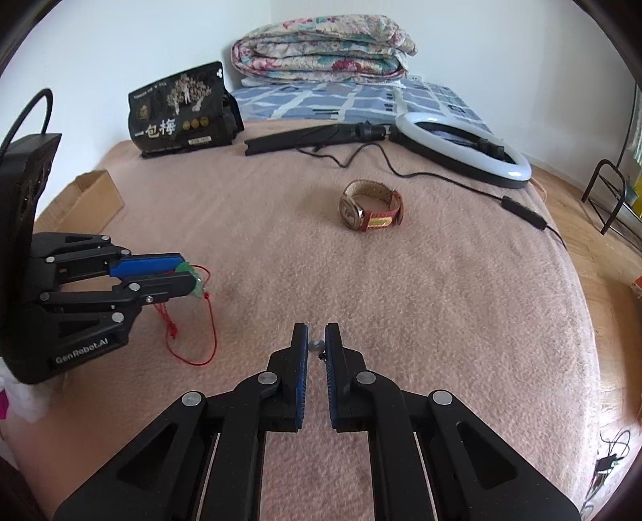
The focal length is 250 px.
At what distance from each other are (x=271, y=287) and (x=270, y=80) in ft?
3.351

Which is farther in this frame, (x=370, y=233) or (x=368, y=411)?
(x=370, y=233)

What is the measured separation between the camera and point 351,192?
0.228m

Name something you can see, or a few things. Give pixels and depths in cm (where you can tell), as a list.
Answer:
- small pearl earring (317, 345)
- pendant (198, 288): 16.4 cm
- brown-strapped watch (371, 206)

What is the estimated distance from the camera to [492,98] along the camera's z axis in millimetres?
874

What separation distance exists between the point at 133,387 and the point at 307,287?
5.97 inches

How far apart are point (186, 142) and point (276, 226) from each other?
29.4cm

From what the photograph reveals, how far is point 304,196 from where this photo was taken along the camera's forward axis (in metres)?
0.245

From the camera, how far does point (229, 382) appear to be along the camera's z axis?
132mm

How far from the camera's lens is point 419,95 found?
2.205 ft

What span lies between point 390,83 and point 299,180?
84.6 cm

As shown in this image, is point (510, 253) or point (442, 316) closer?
point (442, 316)

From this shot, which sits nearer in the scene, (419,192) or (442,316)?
(442,316)

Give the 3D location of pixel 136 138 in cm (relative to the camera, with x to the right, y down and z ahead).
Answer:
(-35.7, -25.5, 34.3)

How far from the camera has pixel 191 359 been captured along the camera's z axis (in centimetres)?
14.1

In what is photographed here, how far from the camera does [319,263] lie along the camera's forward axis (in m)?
0.187

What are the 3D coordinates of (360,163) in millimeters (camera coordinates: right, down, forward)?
(55, -128, 286)

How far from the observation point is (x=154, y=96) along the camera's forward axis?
295mm
